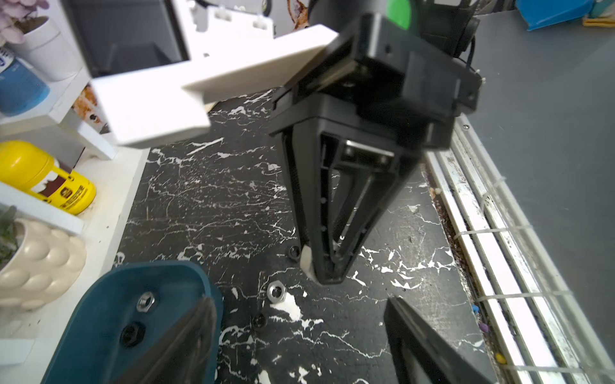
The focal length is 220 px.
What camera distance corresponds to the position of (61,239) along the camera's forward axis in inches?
12.05

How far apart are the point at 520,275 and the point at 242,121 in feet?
1.67

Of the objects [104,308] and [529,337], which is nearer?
[529,337]

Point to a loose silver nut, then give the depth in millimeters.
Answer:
(275,292), 285 millimeters

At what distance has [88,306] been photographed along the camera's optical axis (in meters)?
0.25

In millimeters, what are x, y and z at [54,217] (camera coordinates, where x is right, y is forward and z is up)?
(-372, 325, -45)

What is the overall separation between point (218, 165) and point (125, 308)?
24.3cm

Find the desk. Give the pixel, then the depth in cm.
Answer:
[217,199], 37.5 cm

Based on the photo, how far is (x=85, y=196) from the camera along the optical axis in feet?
1.24

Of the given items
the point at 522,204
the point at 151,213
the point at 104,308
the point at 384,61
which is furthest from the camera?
the point at 151,213

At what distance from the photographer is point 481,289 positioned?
0.26 m

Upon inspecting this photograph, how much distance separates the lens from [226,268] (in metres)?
0.31

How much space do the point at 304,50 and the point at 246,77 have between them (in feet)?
0.09

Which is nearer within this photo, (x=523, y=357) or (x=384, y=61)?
(x=384, y=61)

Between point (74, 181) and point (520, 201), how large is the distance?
691 millimetres

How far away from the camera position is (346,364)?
23.9cm

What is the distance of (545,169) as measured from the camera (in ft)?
1.05

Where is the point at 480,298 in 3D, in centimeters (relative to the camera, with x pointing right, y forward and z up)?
(21.6, 25.8, -12.6)

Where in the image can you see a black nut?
(294, 250)

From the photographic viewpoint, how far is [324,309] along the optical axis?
0.27m
